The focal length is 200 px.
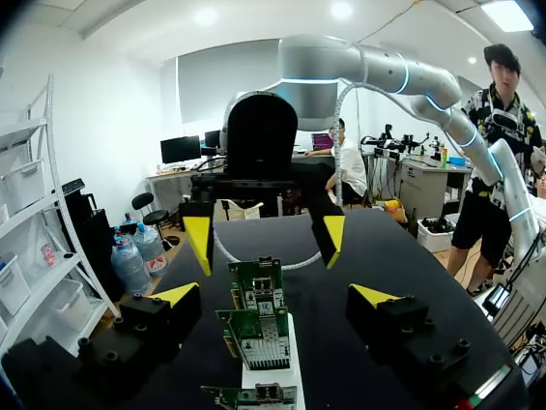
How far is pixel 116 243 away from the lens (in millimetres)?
1281

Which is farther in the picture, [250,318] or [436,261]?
[436,261]

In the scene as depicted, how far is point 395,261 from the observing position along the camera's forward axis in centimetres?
40.8

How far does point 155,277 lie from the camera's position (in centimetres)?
150.7

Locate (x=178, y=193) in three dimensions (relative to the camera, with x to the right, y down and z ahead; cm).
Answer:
(-147.8, -18.3, 293.9)

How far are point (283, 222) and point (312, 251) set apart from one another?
18.9 cm

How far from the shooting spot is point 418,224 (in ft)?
5.158

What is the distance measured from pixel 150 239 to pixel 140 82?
2199 millimetres

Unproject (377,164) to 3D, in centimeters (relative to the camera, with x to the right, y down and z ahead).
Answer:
(135.1, -53.0, 236.2)

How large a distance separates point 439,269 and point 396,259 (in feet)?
0.389

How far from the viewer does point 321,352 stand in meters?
0.235

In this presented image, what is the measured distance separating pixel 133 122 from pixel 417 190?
3313 millimetres

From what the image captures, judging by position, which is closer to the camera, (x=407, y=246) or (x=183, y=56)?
(x=407, y=246)

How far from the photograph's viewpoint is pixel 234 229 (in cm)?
64.9

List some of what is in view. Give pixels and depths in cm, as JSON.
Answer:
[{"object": "metal network port", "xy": [264, 327], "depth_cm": 16.5}]

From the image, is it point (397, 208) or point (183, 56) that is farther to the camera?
point (183, 56)

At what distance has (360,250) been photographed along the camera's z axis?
47.0 centimetres

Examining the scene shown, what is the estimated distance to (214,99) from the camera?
263.0cm
